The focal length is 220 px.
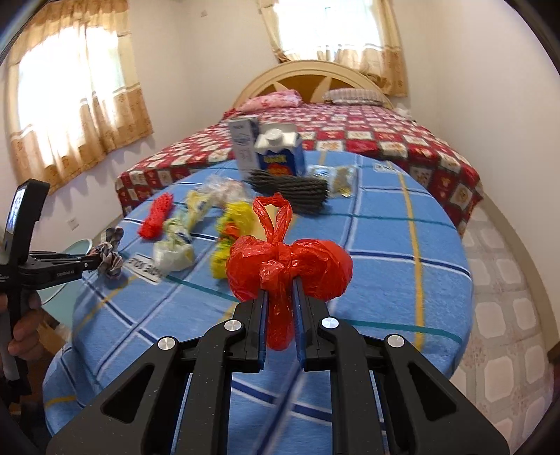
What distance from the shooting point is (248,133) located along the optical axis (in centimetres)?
37.1

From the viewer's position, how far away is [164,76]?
1872 mm

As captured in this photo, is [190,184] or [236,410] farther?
[190,184]

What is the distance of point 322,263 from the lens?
0.117 meters

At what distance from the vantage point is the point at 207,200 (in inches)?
12.32

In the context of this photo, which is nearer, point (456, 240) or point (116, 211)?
point (456, 240)

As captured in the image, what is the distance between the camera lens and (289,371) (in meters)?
0.126

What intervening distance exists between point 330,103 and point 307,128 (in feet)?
4.996

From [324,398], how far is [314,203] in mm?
232

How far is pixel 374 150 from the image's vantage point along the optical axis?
533 mm

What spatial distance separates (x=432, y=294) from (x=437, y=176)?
1.742 ft

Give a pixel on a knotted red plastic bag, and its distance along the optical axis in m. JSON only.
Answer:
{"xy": [291, 266], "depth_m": 0.114}

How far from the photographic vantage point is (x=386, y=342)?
0.197 feet

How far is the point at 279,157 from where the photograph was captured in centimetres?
36.4

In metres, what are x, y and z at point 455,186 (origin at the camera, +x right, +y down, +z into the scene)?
(0.553, -0.135, 0.488)

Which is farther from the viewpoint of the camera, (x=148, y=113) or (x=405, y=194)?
(x=148, y=113)

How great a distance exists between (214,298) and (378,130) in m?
0.783

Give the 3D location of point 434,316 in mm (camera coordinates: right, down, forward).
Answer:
(128, 70, 131)
